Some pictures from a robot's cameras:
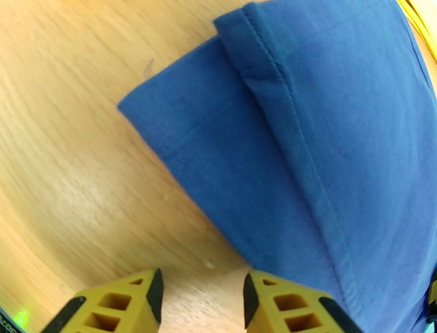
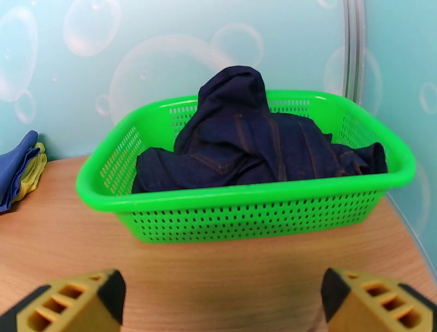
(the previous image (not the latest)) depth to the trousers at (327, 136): 3.9 in.
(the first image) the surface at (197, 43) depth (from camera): 3.5 in.
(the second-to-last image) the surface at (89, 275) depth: 3.3 in.
